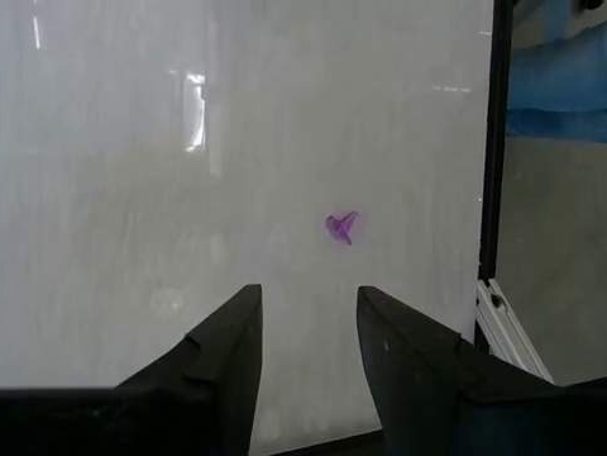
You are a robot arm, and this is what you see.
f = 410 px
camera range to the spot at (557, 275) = 128.4 cm.
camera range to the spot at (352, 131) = 26.8 cm.
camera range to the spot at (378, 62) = 26.8 cm.
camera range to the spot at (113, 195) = 22.2 cm.
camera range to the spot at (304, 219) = 26.5 cm.
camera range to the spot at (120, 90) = 21.6 cm.
